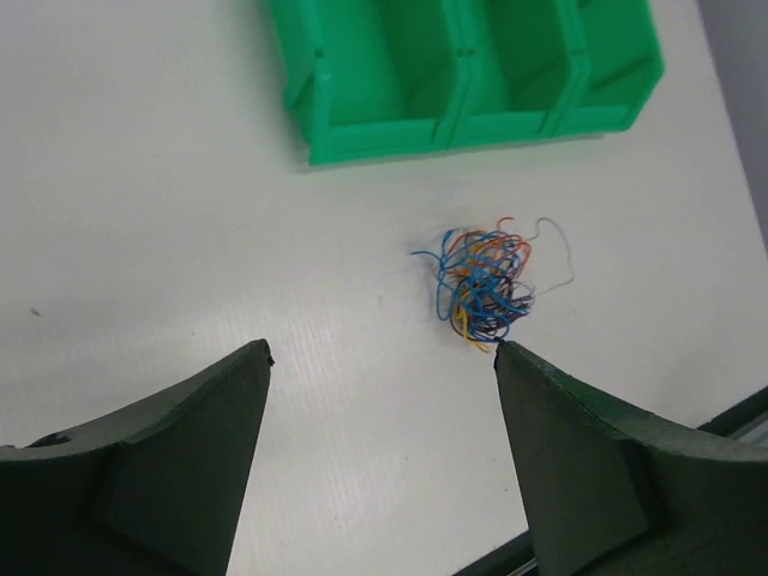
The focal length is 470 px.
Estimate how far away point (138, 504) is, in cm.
7.3
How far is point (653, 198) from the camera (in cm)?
54.3
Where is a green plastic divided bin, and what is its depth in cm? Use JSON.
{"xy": [377, 69], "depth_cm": 39.8}
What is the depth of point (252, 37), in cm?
36.0
